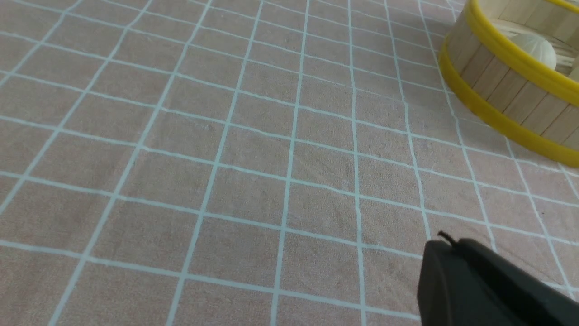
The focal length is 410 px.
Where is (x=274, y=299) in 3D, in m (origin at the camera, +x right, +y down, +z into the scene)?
(-0.009, 0.067, 0.208)

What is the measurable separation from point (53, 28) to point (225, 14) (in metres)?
0.15

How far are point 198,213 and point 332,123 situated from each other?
13.6 centimetres

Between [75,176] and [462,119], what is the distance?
1.024 ft

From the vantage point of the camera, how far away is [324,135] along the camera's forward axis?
0.31 meters

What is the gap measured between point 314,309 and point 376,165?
12.6 cm

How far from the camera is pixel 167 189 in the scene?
236mm

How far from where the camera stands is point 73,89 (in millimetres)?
271

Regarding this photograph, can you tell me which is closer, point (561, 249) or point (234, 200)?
point (234, 200)

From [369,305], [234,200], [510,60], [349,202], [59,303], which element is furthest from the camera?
[510,60]

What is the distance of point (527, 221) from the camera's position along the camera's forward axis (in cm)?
29.9

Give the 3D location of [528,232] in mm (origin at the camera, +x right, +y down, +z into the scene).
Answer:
(168, 45, 292)

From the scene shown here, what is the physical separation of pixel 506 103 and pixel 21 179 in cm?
36.2

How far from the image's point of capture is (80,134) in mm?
247

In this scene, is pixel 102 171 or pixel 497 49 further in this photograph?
pixel 497 49

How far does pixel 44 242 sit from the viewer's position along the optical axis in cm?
19.7

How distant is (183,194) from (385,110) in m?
0.19

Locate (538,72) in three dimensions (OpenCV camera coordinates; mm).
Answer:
(197, -77, 328)

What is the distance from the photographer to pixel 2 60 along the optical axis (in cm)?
27.2

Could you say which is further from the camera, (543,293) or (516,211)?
(516,211)

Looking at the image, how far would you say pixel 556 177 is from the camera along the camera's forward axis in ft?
1.14

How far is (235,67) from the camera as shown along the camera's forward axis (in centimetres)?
33.5

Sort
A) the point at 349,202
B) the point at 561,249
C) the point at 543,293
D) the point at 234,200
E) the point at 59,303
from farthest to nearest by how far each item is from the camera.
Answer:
the point at 561,249
the point at 349,202
the point at 234,200
the point at 59,303
the point at 543,293
